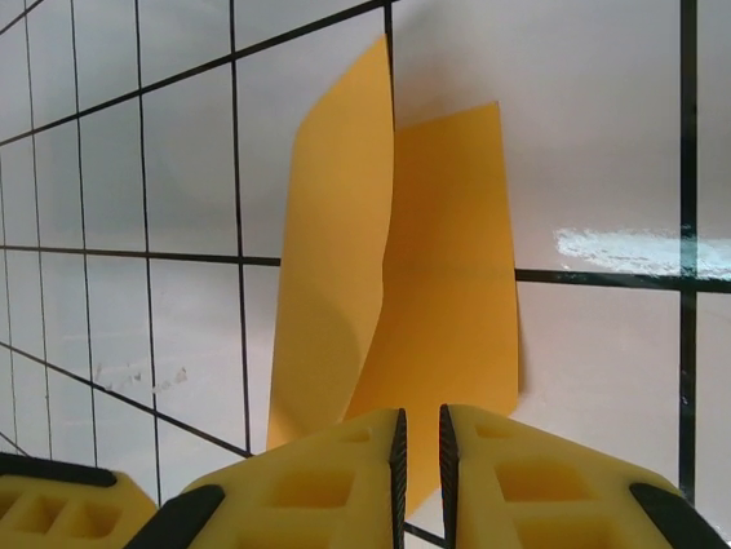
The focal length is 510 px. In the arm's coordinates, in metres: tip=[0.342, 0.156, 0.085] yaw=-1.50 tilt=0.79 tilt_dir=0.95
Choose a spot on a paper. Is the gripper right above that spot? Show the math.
Paper: at (420, 336)
Where the gripper would land: (575, 359)
Gap right in the picture ~ -0.056 m
Gap up in the picture ~ 0.002 m
Picture right, in the arm's axes = (cos(yaw), sin(yaw)) = (cos(-1.50), sin(-1.50)) = (0.071, -0.997)
Picture up, in the arm's axes = (-sin(yaw), cos(yaw)) = (0.997, 0.071)
Move = gap right * picture right + gap up * picture up = -0.056 * (0.071, -0.997) + 0.002 * (0.997, 0.071) = (-0.002, 0.056) m
New position = tip + move = (0.342, 0.156) + (-0.002, 0.056) = (0.340, 0.212) m
Distance to move = sqrt((-0.002)**2 + 0.056**2) = 0.056 m
Lined up (within 0.02 m)? 0.056 >= 0.02, so no
